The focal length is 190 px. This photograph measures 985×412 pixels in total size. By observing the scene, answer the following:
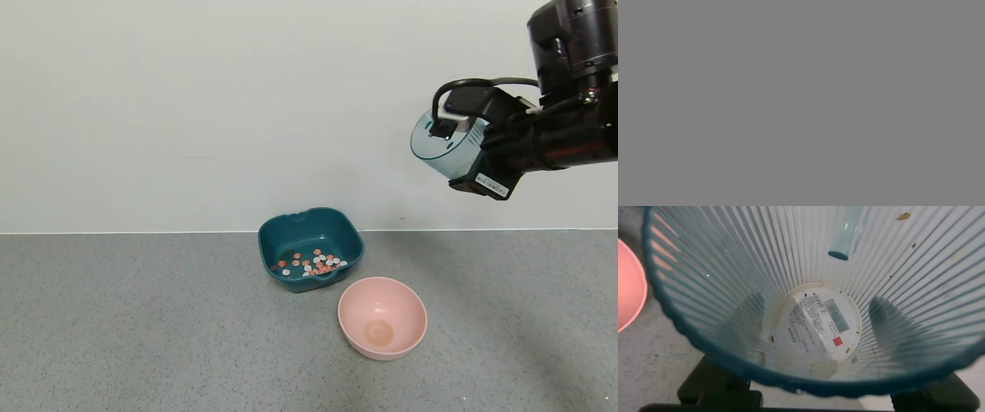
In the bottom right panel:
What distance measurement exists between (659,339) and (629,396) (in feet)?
0.301

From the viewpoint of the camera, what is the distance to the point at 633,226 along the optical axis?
282mm

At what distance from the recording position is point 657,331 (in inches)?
12.18

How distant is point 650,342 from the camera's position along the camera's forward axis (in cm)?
30.4

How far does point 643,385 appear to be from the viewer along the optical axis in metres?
0.299

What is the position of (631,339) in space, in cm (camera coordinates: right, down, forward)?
(-26.3, 4.5, 28.6)

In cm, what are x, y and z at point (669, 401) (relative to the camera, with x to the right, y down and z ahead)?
(-23.2, 16.1, 32.6)

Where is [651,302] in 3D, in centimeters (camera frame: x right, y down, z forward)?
(-24.3, -1.4, 30.3)

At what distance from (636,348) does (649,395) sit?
0.083 metres

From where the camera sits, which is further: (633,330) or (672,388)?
(672,388)

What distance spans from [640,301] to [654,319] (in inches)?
3.23

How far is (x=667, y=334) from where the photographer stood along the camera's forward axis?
0.320m

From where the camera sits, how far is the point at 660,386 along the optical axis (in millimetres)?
316

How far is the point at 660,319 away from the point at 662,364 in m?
0.078

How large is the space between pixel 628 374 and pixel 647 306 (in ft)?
0.351

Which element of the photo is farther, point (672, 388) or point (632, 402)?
point (672, 388)

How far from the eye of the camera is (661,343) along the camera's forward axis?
31.5cm

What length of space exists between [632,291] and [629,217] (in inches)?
4.93

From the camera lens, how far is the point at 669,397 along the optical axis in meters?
0.326

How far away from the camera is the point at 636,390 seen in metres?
0.294
